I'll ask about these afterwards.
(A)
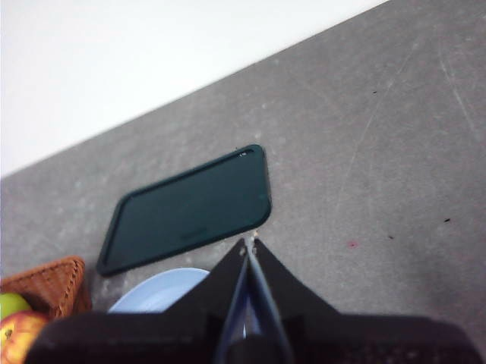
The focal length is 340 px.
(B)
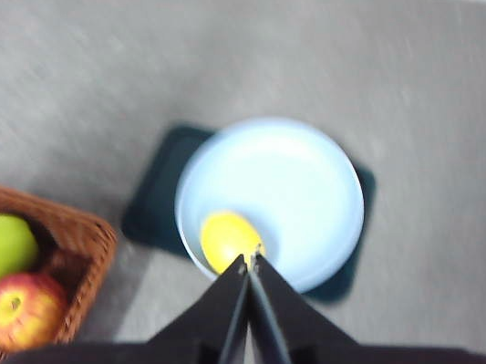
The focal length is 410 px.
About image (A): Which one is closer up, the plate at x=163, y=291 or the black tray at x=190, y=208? plate
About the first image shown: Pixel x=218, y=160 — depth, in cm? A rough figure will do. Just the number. 54
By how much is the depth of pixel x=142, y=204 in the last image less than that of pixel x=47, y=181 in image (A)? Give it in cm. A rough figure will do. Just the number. 30
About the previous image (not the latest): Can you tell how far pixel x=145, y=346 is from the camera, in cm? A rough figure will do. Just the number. 5
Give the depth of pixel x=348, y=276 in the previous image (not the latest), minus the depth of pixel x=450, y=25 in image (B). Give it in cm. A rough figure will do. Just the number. -22
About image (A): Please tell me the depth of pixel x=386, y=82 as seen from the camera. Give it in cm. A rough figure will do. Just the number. 50
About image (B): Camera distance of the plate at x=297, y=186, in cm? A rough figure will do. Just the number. 46
